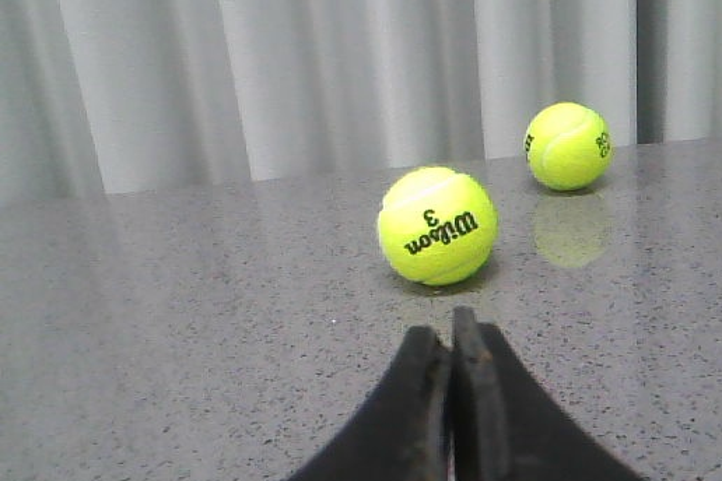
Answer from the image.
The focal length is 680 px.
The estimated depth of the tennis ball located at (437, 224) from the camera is 36.6 centimetres.
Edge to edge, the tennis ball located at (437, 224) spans 6.7 centimetres.
